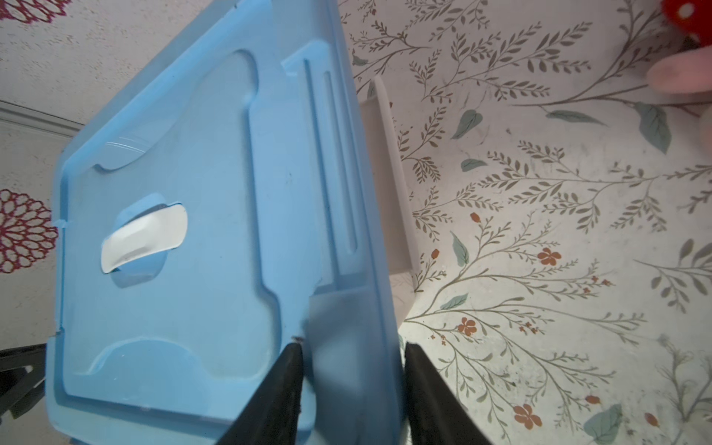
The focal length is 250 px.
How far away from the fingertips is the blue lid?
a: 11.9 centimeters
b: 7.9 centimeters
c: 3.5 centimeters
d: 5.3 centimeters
a

